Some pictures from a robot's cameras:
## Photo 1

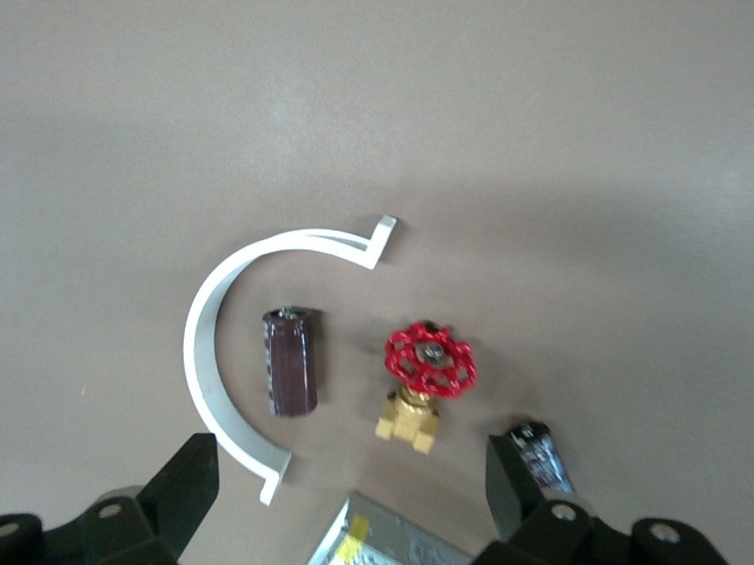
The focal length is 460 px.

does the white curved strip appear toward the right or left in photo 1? left
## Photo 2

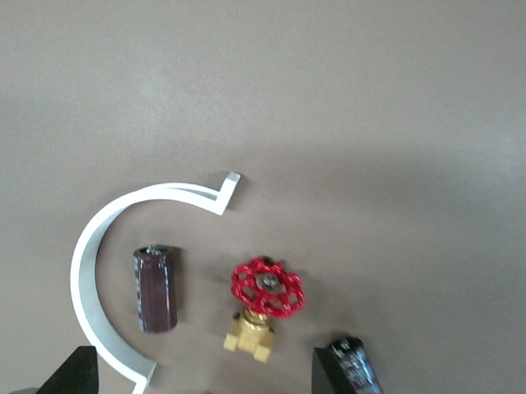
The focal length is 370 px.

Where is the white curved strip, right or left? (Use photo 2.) left
